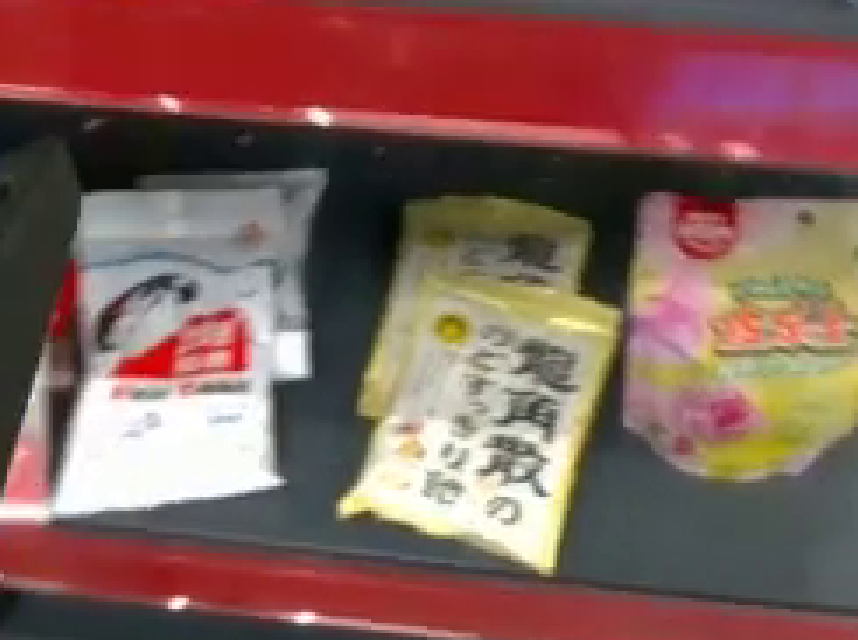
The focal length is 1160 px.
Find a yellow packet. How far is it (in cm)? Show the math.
Location: (509, 344)
Opposite edges: (397, 388), (582, 440)
Apparent span = √((582 − 397)² + (440 − 388)²) = 192 px
Actual span ≈ 12.0 cm
Distance from the camera = focal length × actual span ÷ apparent span = 1160 × 12.0 ÷ 192 = 72.5 cm
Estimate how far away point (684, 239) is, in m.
0.612
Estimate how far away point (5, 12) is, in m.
0.377
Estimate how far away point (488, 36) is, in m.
0.361
